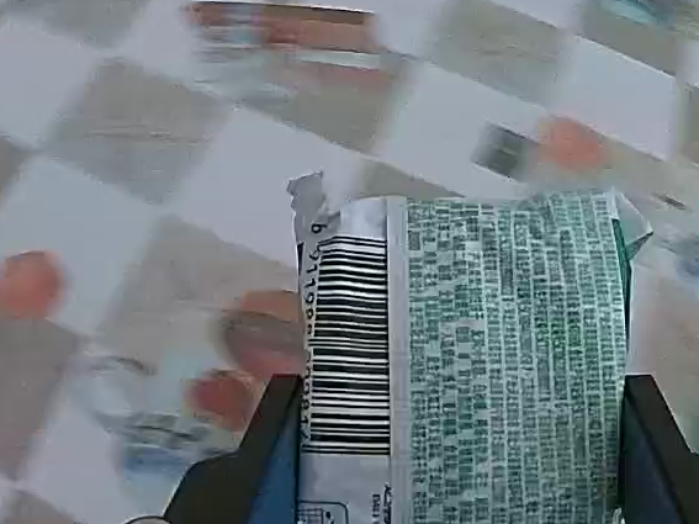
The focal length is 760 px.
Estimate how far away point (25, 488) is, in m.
0.217
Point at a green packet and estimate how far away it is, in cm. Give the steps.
Pixel: (469, 334)
Edge pixels: (307, 370), (621, 385)
Apparent span = √((621 − 307)² + (385 − 370)²) = 314 px
Real span ≈ 4.8 cm
Depth = focal length × real span / apparent span = 760 × 4.8 / 314 = 11.6 cm
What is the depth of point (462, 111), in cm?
34.8
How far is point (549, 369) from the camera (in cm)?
11.2
